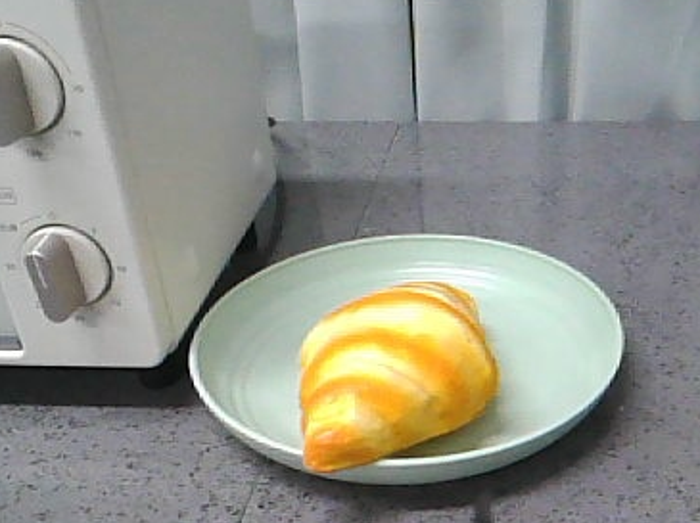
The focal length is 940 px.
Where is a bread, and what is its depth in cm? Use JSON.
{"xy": [397, 372], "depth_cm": 35.7}
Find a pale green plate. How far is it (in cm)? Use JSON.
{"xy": [560, 324], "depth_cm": 46.1}
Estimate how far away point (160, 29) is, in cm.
39.8
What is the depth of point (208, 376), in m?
0.42
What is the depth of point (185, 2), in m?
0.42
